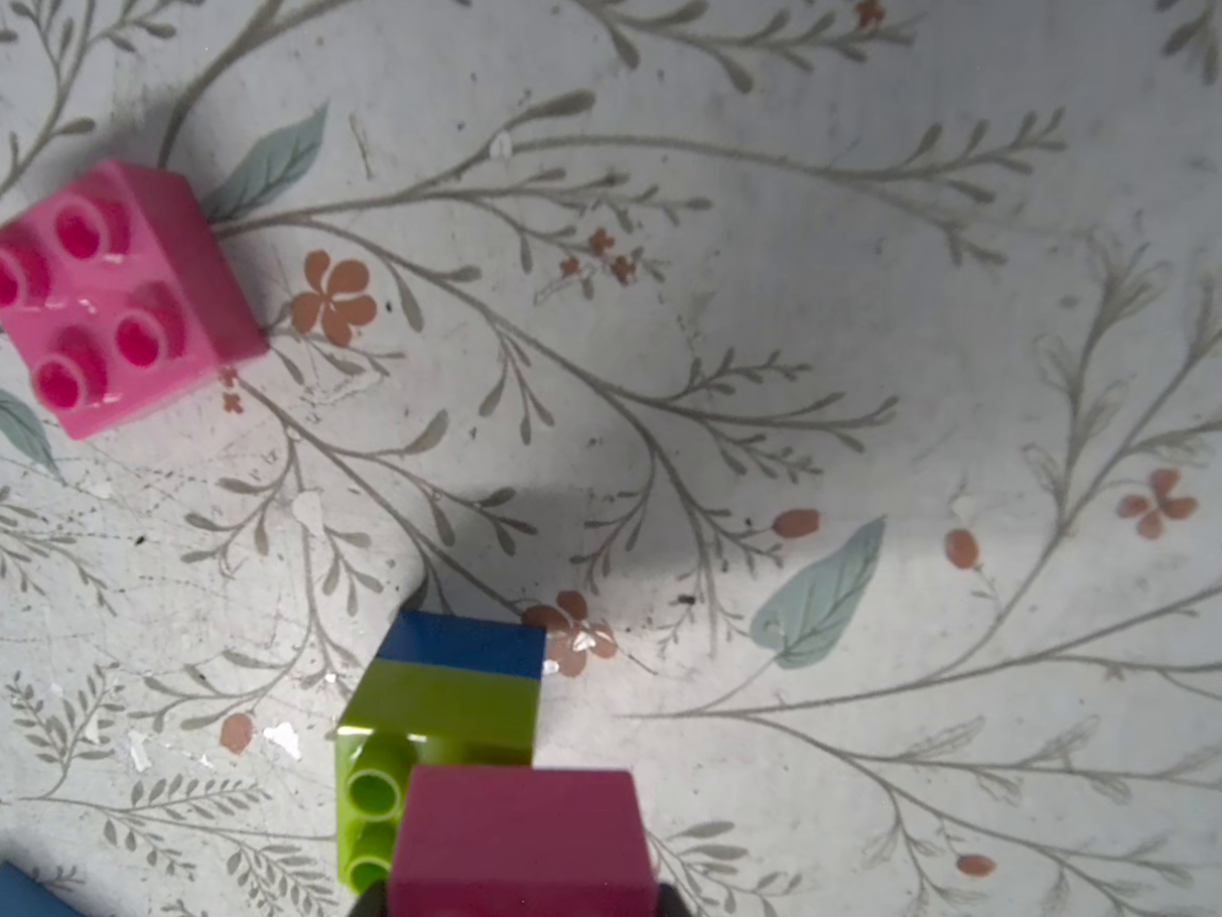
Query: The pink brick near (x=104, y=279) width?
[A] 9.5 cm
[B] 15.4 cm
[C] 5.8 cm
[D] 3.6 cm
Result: D
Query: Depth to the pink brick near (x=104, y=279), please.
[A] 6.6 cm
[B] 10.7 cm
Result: B
